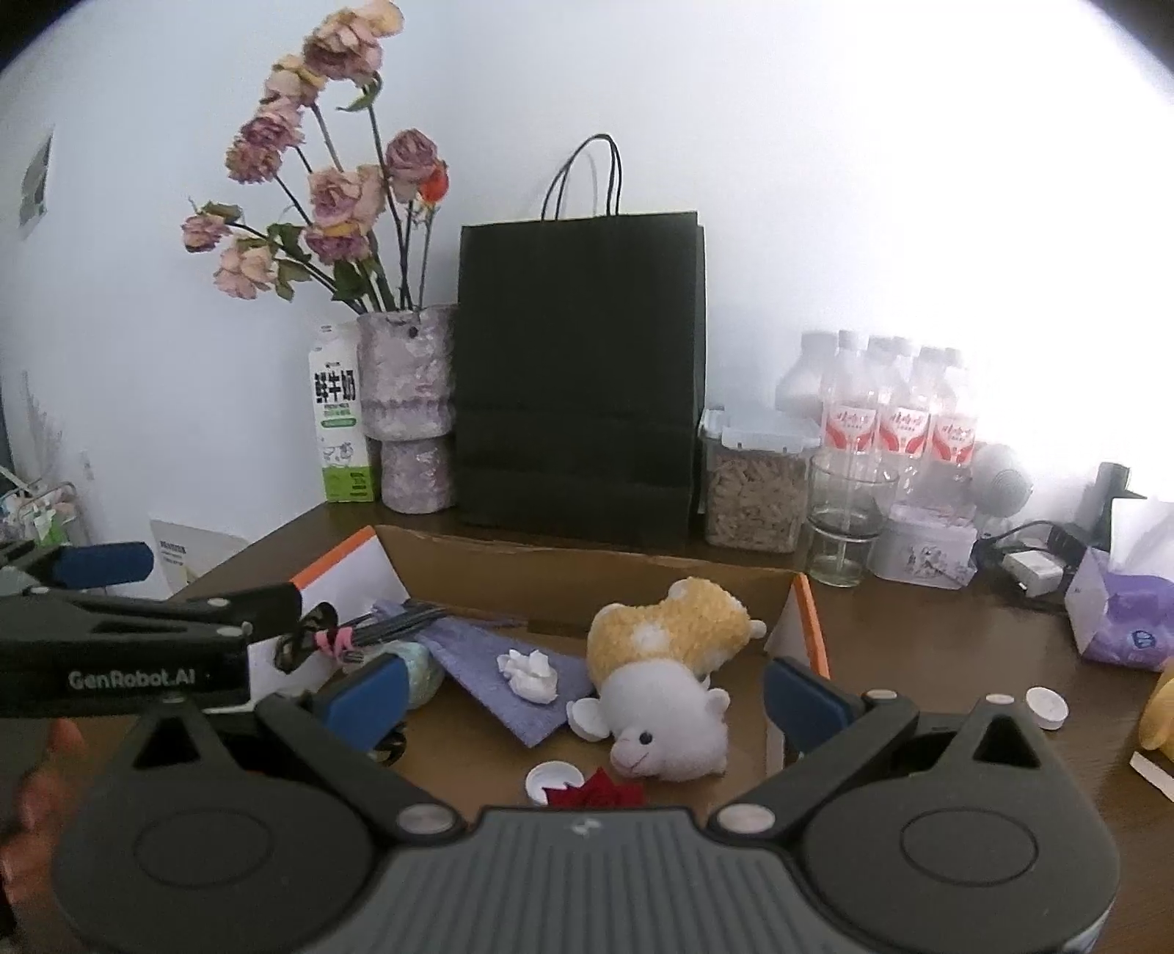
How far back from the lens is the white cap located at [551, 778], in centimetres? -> approx. 26.8 cm
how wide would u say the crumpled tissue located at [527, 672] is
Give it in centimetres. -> approx. 2.8 cm
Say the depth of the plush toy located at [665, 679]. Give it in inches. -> approx. 11.2 in
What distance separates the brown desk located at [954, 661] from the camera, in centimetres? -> approx. 35.5 cm
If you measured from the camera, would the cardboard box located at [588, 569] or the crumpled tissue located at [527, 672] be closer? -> the crumpled tissue
